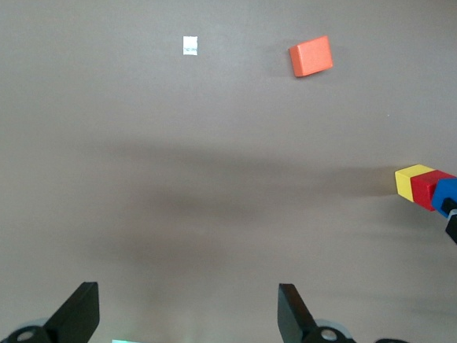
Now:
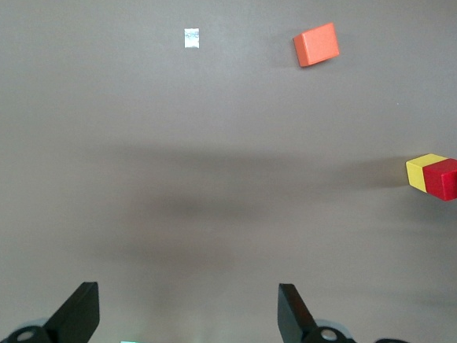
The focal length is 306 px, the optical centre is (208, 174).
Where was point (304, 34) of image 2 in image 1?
[299, 45]
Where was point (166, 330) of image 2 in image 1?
[157, 329]
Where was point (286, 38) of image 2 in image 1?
[282, 48]
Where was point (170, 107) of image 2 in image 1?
[167, 112]
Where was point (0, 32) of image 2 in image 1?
[2, 34]
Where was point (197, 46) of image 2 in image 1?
[195, 53]
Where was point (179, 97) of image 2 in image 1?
[176, 102]
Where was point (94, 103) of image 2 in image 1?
[93, 106]
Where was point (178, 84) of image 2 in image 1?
[176, 90]
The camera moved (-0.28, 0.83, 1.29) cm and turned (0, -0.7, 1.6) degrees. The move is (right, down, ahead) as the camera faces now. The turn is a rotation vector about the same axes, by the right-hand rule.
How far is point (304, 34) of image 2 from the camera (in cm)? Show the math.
In image 1: (299, 45)
Lens distortion: small
With the camera's turn undone = (299, 45) rotated by (0, 0.7, -1.6) degrees = (299, 42)
Disparity in y = 42 − 34 = 8 px, too small to triangulate
Estimated depth ≈ 46.3 cm
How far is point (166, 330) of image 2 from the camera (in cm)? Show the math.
In image 1: (157, 329)
Lens distortion: small
With the camera's turn undone = (157, 329) rotated by (0, 0.7, -1.6) degrees = (165, 330)
Disparity in x = 165 − 166 = -1 px, too small to triangulate
Estimated depth ≈ 67.3 cm
